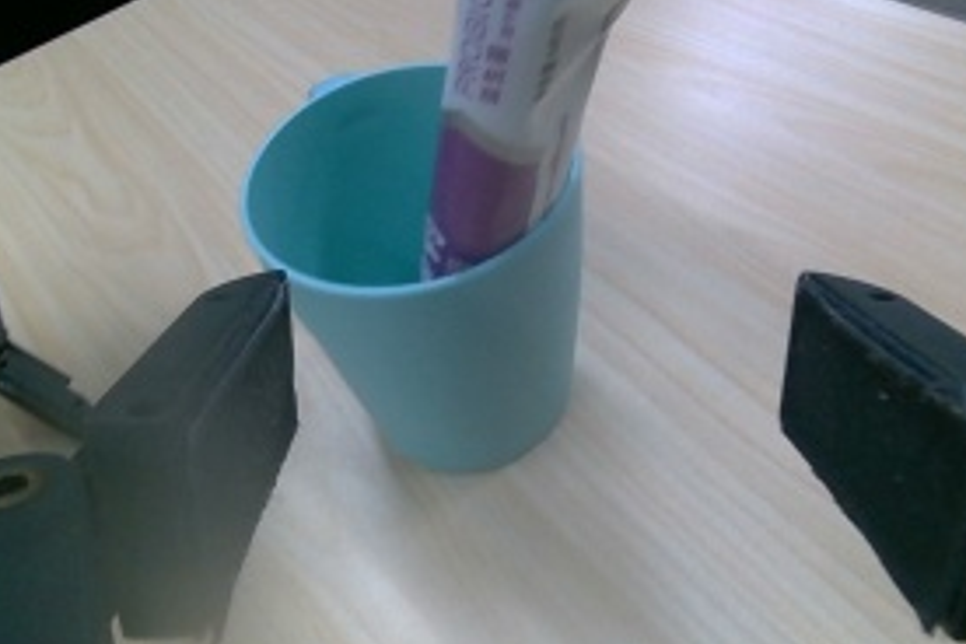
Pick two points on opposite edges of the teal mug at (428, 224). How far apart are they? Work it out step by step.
Actual span ≈ 12.2 cm
Edges: (329, 83), (563, 415)
Span in the image = sqrt((563 - 329)^2 + (415 - 83)^2) = 406 px
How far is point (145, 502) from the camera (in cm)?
6.7
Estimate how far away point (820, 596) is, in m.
0.203
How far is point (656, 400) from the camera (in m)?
0.249
